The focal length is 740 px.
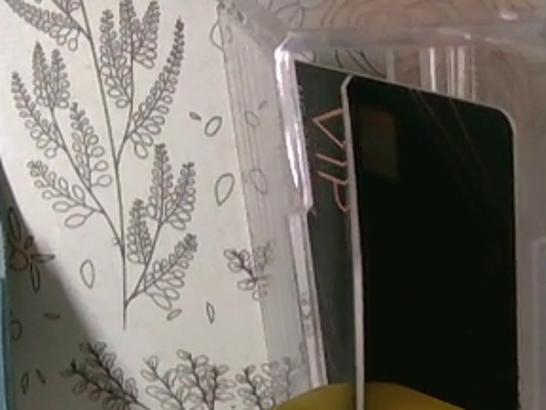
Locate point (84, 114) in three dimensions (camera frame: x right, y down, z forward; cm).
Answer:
(-3.7, -1.8, 15.0)

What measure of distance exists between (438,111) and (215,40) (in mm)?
59

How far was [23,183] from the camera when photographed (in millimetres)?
158

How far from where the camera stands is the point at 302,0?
121 mm

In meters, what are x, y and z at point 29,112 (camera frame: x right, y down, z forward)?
(-0.048, -0.019, 0.152)

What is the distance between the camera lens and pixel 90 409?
0.180 meters

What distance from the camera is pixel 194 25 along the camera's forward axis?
139mm

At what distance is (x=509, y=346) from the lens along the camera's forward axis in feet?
0.309

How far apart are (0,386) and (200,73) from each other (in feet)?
0.242

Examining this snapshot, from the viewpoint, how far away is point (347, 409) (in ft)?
0.278

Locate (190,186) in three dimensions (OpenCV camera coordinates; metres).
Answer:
(-0.016, -0.004, 0.153)

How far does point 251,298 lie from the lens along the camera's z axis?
16.1 cm

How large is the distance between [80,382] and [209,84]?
7.8 centimetres

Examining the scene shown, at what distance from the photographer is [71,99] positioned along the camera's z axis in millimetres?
149

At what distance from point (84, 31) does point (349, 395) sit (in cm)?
9.0

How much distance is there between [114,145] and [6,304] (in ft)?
0.133

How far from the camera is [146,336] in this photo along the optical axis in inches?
6.66
